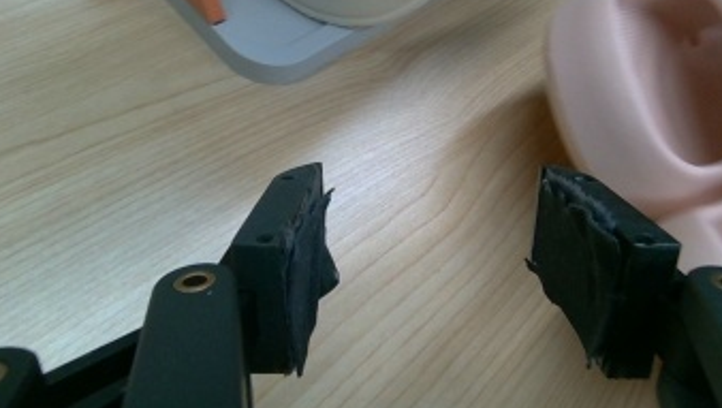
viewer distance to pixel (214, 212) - 16.4 cm
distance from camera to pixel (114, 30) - 18.1 cm
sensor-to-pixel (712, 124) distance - 16.0 cm
